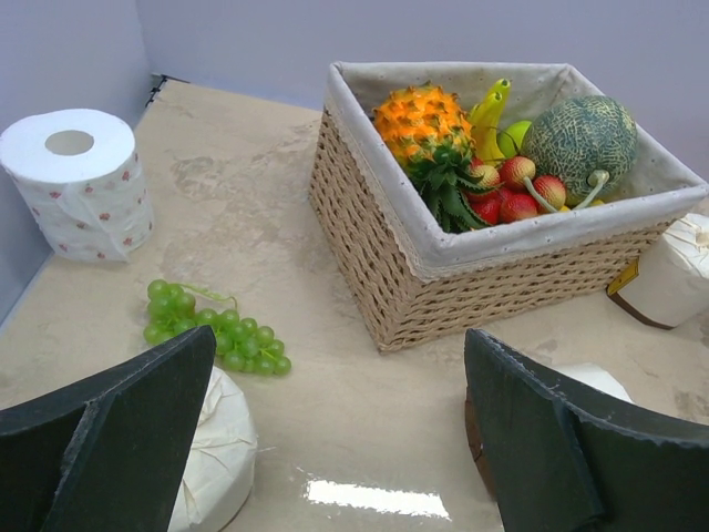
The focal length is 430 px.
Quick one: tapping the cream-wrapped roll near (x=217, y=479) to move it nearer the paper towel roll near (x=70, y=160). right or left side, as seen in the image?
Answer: right
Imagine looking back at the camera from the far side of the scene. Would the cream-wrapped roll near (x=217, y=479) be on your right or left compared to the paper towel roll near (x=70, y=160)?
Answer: left
